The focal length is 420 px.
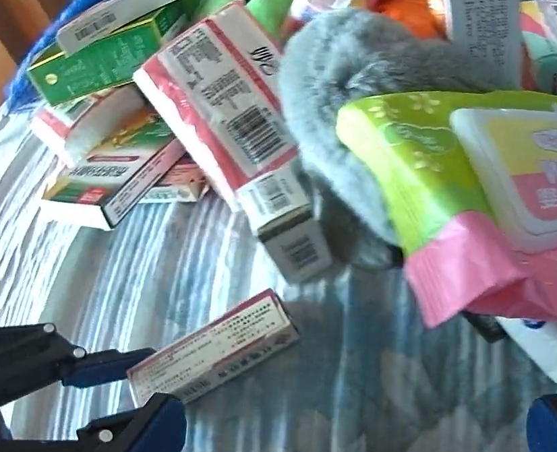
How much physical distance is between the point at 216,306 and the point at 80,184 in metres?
0.138

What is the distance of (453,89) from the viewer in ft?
0.539

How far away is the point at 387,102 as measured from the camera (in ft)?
0.501

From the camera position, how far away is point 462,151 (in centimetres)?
13.6

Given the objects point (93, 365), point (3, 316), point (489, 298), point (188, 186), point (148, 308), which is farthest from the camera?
point (3, 316)

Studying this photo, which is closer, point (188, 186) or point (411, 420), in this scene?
point (411, 420)

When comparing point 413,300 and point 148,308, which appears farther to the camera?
point 148,308

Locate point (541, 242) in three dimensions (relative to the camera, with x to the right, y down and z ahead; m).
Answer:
(0.085, 0.004, 0.116)

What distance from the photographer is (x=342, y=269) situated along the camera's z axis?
23.6cm

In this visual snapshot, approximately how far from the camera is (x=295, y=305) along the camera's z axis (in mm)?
233

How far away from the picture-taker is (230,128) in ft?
0.757

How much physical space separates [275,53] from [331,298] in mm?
148

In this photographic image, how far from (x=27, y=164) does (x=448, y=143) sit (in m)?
0.485

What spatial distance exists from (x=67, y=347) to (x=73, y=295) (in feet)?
0.303

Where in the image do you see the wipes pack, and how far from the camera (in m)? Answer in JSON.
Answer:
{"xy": [534, 207], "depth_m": 0.122}

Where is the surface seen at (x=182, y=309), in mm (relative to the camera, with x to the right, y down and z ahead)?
(-62, 51, 256)

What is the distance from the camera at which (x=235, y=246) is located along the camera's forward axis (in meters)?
0.269

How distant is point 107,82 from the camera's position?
1.130 ft

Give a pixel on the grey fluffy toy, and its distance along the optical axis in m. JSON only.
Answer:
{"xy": [359, 85], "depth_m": 0.162}
